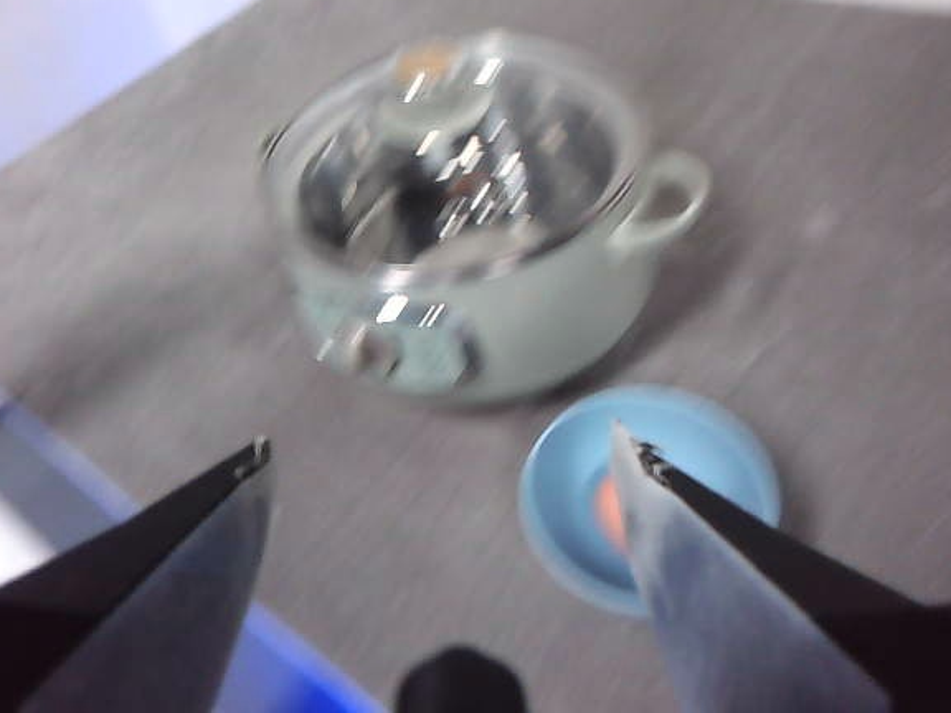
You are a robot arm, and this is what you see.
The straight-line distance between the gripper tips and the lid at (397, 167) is 17 inches.
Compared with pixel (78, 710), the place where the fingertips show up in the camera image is higher.
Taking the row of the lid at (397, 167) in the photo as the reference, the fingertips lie below it.
